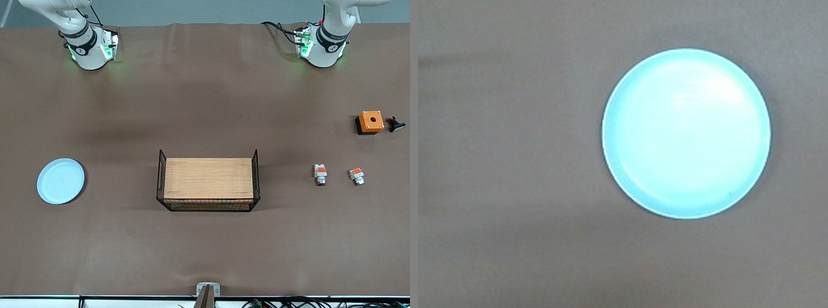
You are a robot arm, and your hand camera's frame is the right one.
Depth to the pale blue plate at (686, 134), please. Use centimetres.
I'd estimate 63.4 centimetres.
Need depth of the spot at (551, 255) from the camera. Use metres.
0.666 metres or so.
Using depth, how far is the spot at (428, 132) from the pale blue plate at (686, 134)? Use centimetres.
The distance is about 28.9 centimetres.
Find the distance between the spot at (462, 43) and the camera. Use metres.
0.662 metres or so.
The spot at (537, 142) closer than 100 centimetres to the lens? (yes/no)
Yes.
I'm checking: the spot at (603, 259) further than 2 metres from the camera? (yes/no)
No.
